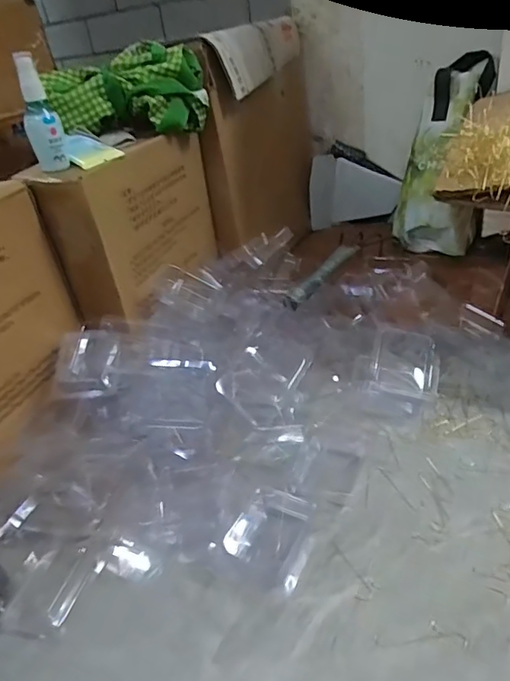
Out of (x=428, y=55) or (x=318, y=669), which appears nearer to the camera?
(x=318, y=669)

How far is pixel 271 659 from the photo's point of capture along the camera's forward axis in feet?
1.24

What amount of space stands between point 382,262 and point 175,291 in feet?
1.32

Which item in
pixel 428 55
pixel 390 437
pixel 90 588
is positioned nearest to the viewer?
pixel 90 588

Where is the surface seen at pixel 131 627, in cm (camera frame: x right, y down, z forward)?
(-9.9, 22.9, 41.1)

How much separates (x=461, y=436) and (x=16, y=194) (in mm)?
543

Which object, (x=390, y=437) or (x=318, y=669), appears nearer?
(x=318, y=669)

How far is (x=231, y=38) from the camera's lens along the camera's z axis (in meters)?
0.77

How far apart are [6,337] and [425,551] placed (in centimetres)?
47.5

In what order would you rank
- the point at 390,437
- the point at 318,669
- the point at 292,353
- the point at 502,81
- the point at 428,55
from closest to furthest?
the point at 318,669 < the point at 390,437 < the point at 292,353 < the point at 502,81 < the point at 428,55

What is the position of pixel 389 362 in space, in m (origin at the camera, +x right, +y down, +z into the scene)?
(0.178, 0.030, 0.681)

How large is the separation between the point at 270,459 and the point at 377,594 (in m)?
0.17

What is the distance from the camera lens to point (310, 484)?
19.82 inches

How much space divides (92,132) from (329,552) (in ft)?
1.96

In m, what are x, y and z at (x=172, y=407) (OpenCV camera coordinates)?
(-0.098, 0.079, 0.610)

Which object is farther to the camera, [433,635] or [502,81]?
[502,81]

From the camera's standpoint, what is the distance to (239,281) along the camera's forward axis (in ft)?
2.60

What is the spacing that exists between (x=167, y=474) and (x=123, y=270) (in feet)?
0.85

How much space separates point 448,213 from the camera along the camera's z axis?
854 millimetres

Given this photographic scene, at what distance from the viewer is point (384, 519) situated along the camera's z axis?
46.3 cm

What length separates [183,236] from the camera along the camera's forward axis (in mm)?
773

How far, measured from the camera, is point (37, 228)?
0.59m

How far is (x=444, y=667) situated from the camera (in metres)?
0.35
